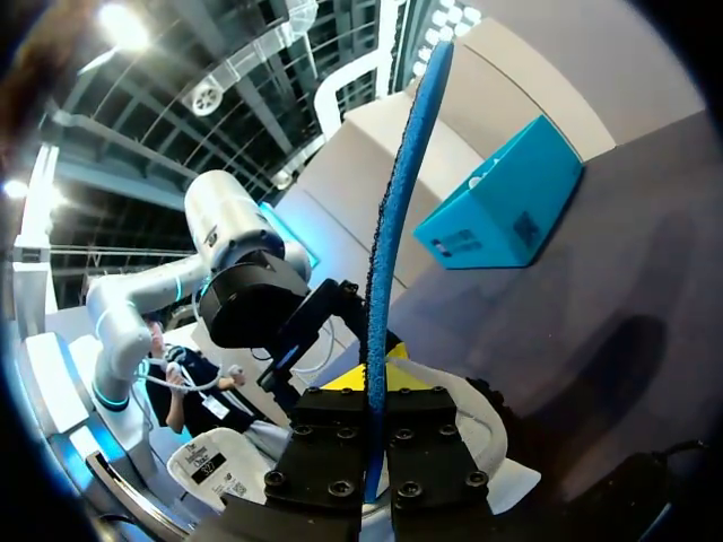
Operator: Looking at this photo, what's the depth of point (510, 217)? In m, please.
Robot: 0.294
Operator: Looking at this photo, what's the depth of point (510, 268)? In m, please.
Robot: 0.346
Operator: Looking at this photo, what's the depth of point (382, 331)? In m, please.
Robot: 0.084
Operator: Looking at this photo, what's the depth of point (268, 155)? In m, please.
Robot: 4.998
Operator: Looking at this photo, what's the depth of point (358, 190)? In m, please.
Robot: 1.753
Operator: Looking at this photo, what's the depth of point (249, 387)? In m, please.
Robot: 2.152
